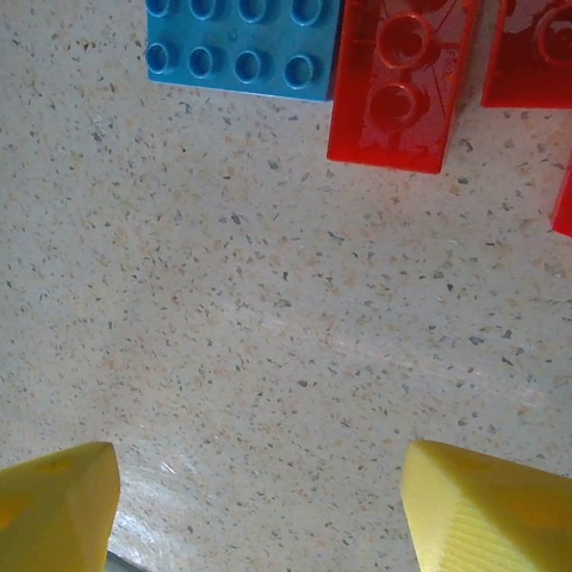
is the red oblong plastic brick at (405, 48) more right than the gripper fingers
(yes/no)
yes
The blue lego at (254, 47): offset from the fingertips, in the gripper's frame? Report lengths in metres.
left by 0.001, up by 0.076, forward by 0.085
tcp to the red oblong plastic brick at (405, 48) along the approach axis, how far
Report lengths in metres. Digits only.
0.066
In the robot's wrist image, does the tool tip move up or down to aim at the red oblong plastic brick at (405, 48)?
up
